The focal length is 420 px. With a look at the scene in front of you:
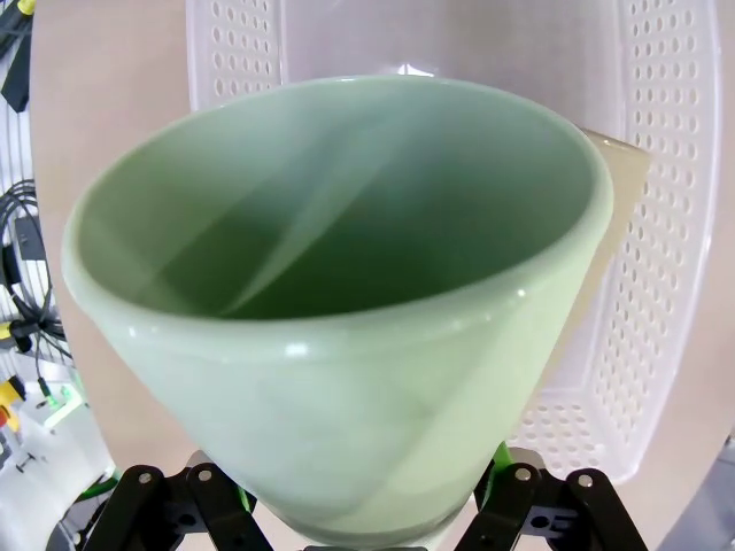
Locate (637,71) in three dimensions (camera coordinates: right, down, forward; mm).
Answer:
(141, -115, 164)

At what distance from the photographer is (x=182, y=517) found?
9.6 cm

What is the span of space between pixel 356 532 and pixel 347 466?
4.0 centimetres

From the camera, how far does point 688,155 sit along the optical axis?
0.133 metres

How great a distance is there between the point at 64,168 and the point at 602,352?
396mm

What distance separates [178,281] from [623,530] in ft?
0.419

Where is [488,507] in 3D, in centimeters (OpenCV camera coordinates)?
(2.9, 5.3, 9.0)

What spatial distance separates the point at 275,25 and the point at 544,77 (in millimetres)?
148

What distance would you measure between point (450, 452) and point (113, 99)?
0.284m

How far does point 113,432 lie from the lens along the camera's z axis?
0.342 meters

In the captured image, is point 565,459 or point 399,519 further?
point 565,459

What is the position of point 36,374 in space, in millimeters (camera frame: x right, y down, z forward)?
(-542, 135, 518)

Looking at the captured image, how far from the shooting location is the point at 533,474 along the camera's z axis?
3.94 inches

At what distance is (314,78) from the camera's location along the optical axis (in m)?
0.204

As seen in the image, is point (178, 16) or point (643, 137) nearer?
point (643, 137)

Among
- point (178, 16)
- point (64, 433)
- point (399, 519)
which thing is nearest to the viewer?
point (399, 519)

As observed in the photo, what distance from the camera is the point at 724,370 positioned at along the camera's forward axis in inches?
9.11

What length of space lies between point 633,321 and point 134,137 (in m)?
0.319

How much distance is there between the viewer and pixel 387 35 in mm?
190

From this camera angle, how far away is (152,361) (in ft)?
0.169

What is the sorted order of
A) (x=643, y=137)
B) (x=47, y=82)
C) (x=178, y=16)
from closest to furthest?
(x=643, y=137), (x=178, y=16), (x=47, y=82)

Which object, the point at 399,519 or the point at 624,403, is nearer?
the point at 399,519

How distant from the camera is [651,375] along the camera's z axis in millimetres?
170
